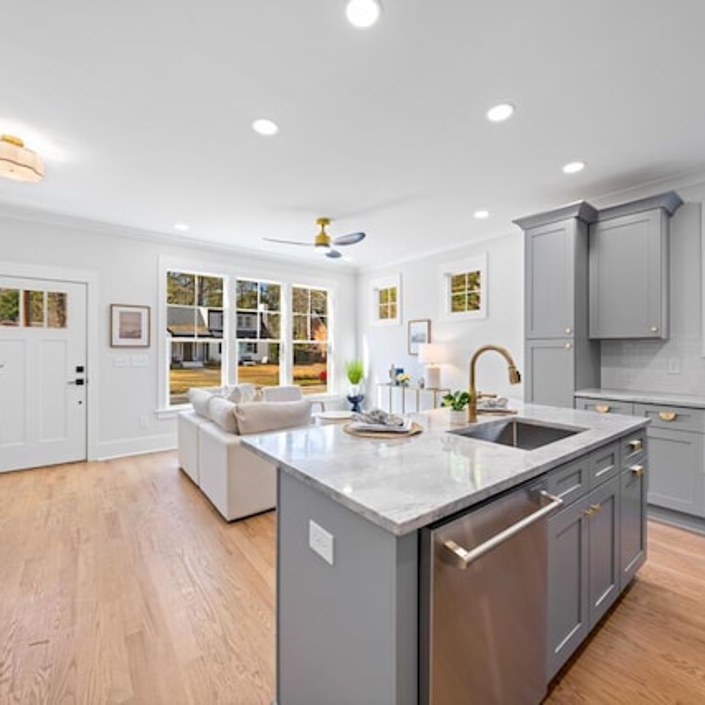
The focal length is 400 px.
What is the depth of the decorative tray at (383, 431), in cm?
174.1
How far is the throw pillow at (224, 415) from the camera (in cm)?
317.9
